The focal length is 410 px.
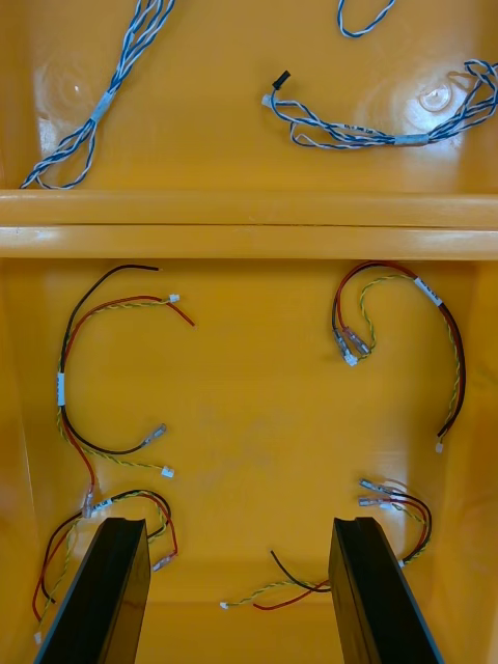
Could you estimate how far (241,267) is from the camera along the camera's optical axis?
0.257 metres

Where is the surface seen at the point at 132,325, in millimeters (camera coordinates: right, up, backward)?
(-70, 4, -265)

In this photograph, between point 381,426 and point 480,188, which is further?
point 381,426

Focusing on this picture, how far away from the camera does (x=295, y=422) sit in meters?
0.282

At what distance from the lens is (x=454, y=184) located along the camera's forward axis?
24.7 cm

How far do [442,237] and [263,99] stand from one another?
127 millimetres

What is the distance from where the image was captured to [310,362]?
27.2cm

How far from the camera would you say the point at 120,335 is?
26.6 centimetres

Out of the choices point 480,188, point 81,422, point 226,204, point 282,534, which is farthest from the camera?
point 282,534

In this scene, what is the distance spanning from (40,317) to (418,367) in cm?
25.1

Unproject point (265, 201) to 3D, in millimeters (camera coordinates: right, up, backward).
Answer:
(11, 59, -187)

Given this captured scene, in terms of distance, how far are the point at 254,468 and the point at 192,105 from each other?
0.237m

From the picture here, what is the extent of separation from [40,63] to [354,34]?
6.93 inches

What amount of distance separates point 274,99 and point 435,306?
161mm

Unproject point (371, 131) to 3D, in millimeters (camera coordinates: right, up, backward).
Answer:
(77, 117, -237)

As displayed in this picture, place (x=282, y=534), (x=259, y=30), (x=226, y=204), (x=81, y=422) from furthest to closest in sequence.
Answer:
(x=282, y=534)
(x=81, y=422)
(x=259, y=30)
(x=226, y=204)

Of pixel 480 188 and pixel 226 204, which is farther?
pixel 480 188

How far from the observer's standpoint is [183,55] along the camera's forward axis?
0.227 m

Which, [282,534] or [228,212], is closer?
[228,212]

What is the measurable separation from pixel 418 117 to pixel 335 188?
61mm

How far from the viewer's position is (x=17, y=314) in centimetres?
26.3

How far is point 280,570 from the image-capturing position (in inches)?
12.25

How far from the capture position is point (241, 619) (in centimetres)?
31.2
